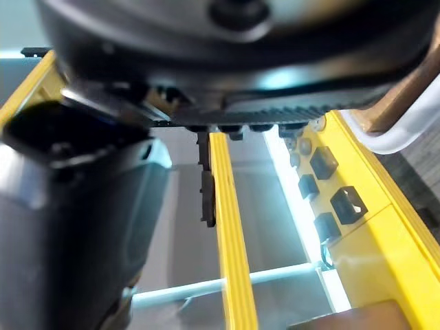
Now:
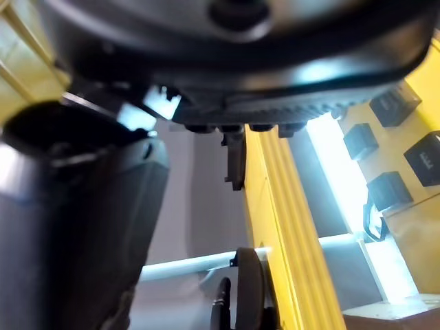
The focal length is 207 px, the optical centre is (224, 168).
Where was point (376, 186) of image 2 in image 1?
[318, 223]
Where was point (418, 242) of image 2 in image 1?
[347, 268]
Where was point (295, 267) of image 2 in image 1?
[234, 272]
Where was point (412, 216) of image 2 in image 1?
[342, 247]
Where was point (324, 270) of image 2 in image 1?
[248, 273]
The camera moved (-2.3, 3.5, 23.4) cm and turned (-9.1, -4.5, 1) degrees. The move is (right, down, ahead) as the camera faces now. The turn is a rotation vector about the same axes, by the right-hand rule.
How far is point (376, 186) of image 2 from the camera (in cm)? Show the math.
In image 1: (318, 223)
Lens distortion: small
With the camera's turn undone = (318, 223) rotated by (9.1, 4.5, -1) degrees = (336, 189)
Disparity in x = 336 - 376 = -40 px
Pixels from centre = 336 - 224 = 112 px
Depth = (focal length · move right - pixels from centre · move ahead) / disparity = (207 · (-2.3) - 112 · 23.4) / (-40) = (-476.1 - 2620.8) / (-40) = -3096.9 / (-40) = 77.4 cm
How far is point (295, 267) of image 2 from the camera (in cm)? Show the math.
In image 1: (234, 272)
Lens distortion: small
With the camera's turn undone = (234, 272) rotated by (9.1, 4.5, -1) degrees = (251, 234)
Disparity in x = 251 - 295 = -44 px
Pixels from centre = 251 - 224 = 27 px
Depth = (focal length · move right - pixels from centre · move ahead) / disparity = (207 · (-2.3) - 27 · 23.4) / (-44) = (-476.1 - 631.8) / (-44) = -1107.9 / (-44) = 25.2 cm
